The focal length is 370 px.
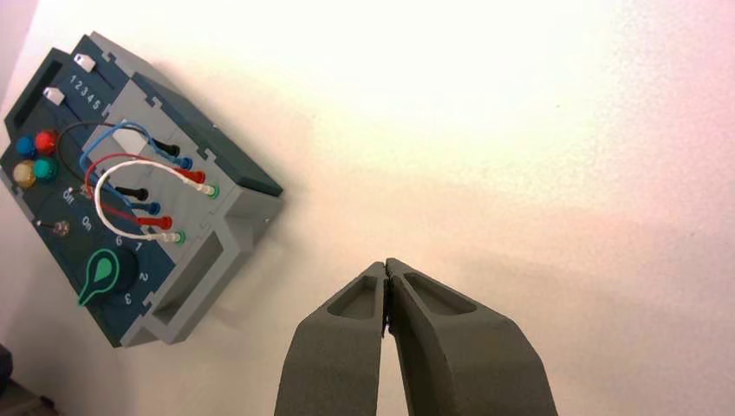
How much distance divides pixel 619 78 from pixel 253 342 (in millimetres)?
437

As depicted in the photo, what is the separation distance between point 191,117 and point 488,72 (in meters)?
0.31

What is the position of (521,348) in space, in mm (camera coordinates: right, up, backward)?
(32, -28, -73)

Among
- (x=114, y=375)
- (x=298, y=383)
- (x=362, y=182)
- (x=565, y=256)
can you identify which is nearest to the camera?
(x=298, y=383)

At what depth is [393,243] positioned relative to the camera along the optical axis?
36.5cm

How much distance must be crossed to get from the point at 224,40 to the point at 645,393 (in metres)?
0.57

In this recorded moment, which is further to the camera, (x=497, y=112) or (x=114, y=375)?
(x=114, y=375)

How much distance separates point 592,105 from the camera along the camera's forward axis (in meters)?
0.32

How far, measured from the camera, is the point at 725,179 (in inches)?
11.08

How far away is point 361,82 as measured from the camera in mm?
397

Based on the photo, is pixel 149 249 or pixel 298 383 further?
pixel 149 249

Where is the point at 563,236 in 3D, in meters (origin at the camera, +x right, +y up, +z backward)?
(0.173, -0.022, -0.314)

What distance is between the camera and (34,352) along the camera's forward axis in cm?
51.9

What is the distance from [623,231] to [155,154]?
1.432 ft

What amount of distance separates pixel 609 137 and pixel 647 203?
0.203 ft

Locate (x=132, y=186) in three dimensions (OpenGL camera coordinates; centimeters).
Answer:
(-23.7, 2.4, -37.9)

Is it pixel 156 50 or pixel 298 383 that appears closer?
pixel 298 383

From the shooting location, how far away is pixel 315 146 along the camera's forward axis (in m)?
0.41

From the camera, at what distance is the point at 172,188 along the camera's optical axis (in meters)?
0.36

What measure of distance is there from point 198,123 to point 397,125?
21.1 cm

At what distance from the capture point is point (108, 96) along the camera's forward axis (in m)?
0.41

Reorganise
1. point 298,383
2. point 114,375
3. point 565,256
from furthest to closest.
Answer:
point 114,375 > point 565,256 > point 298,383

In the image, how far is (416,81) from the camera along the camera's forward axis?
376 mm
